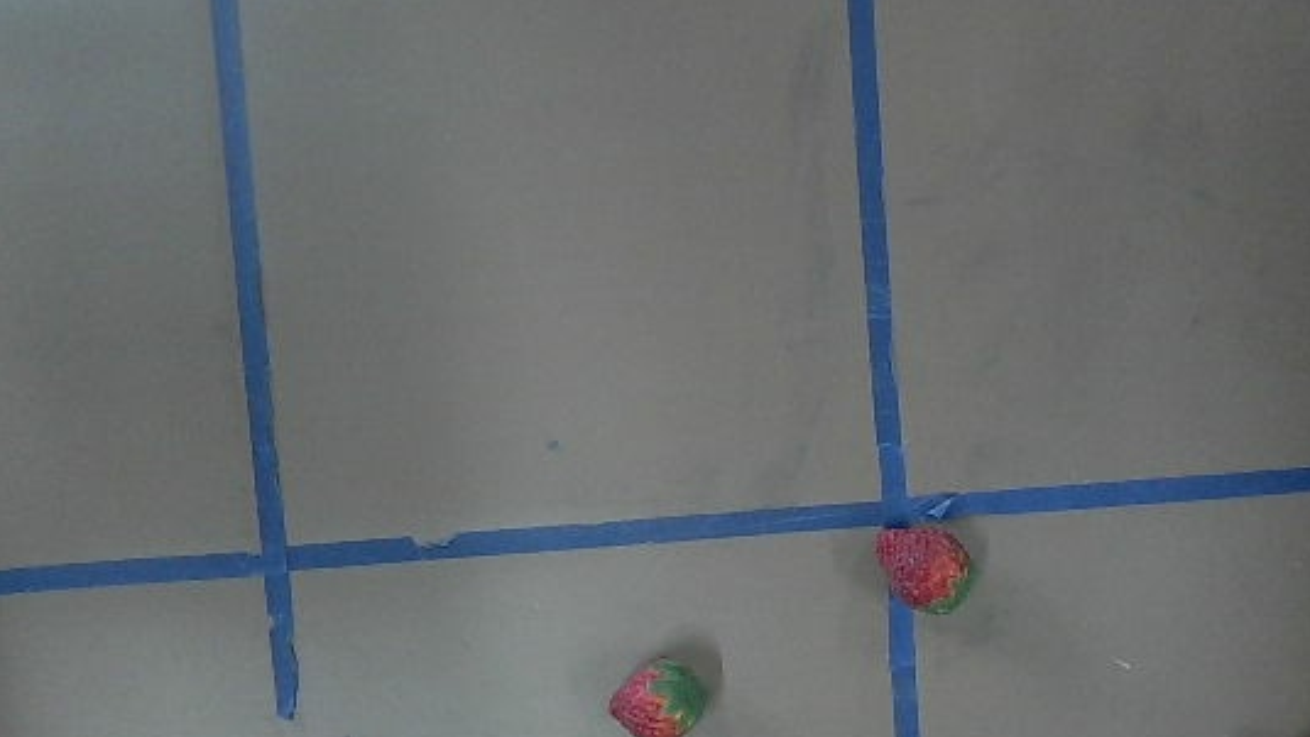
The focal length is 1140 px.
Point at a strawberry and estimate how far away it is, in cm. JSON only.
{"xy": [926, 566], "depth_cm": 41.9}
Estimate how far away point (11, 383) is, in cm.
43.4
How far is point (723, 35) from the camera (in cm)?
43.0
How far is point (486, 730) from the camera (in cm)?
44.9
